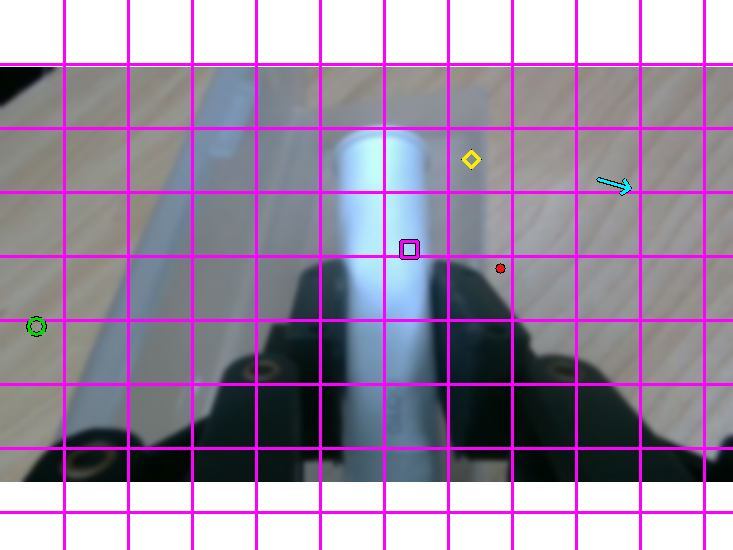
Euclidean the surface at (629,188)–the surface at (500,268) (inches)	2.0
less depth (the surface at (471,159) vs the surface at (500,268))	surface at (500,268)
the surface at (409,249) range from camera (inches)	3.7
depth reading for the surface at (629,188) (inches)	6.1
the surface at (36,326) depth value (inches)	7.5
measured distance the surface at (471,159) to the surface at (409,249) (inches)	3.9
